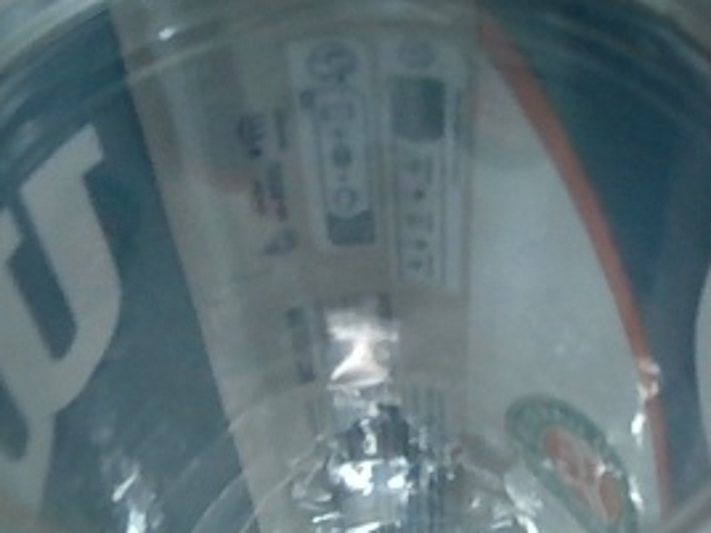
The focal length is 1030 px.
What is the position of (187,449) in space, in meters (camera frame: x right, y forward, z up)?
(-0.024, 0.154, -0.026)

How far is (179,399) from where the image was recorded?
0.148 m

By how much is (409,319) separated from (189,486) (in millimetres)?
43

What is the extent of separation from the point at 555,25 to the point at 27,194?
60 millimetres

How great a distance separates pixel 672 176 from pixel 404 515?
8.4 centimetres

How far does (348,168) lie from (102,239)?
0.099 ft

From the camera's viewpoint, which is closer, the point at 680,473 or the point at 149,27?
the point at 149,27

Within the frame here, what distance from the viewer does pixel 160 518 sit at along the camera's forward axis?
0.156m

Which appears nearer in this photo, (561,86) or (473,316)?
(561,86)

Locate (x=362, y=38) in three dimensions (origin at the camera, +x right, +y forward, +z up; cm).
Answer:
(0.1, 11.1, 2.5)

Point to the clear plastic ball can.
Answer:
[348,282]

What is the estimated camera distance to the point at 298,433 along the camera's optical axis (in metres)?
0.162

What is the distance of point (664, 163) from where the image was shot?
116 millimetres

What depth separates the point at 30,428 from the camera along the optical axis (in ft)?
0.414

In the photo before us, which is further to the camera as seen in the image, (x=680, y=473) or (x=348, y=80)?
(x=680, y=473)

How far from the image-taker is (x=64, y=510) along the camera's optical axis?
0.136 metres

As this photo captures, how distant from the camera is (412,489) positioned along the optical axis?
0.566ft

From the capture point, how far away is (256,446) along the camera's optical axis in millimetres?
161
